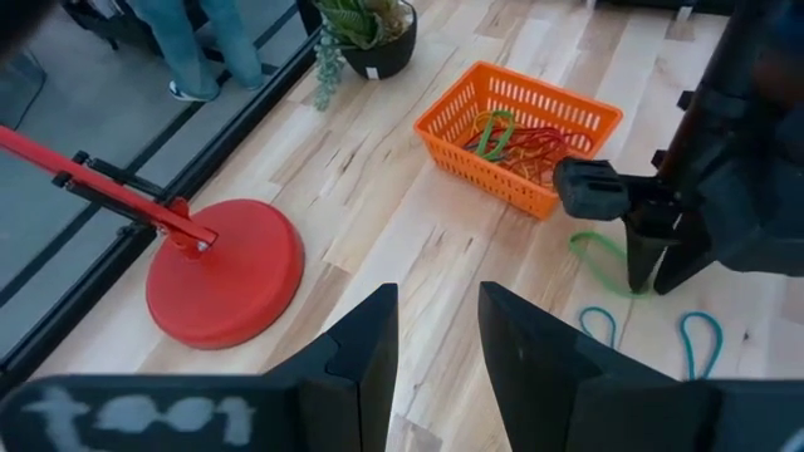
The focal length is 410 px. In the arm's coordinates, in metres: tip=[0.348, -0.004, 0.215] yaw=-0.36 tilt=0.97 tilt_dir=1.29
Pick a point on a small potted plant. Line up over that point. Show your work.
Small potted plant: pixel (369, 25)
Going straight down, the gripper lands at: (455, 434)
Offset right in the image ≈ -0.064 m
Offset up in the image ≈ 0.387 m
Image right, in the arm's axes = (cos(yaw), sin(yaw)) = (cos(-0.36), sin(-0.36)) = (0.936, -0.352)
Image up, in the arm's axes = (-sin(yaw), cos(yaw)) = (0.352, 0.936)
Move = offset right × image right + offset up × image up = -0.064 × (0.936, -0.352) + 0.387 × (0.352, 0.936) = (0.076, 0.385) m
Target = tip + move = (0.348, -0.004) + (0.076, 0.385) = (0.424, 0.381) m
Length of the move = √(0.076² + 0.385²) = 0.392 m
Lined up to begin with (within 0.02 m)? 0.392 ≥ 0.02, so no
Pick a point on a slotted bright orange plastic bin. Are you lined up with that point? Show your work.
Slotted bright orange plastic bin: pixel (493, 88)
Going straight down, the gripper lands at: (455, 434)
Offset right in the image ≈ 0.061 m
Offset up in the image ≈ 0.314 m
Image right, in the arm's axes = (cos(yaw), sin(yaw)) = (cos(-0.36), sin(-0.36)) = (0.936, -0.352)
Image up, in the arm's axes = (-sin(yaw), cos(yaw)) = (0.352, 0.936)
Move = offset right × image right + offset up × image up = 0.061 × (0.936, -0.352) + 0.314 × (0.352, 0.936) = (0.168, 0.272) m
Target = tip + move = (0.348, -0.004) + (0.168, 0.272) = (0.516, 0.268) m
Length of the move = √(0.168² + 0.272²) = 0.320 m
Lined up (within 0.02 m)? 0.320 ≥ 0.02, so no
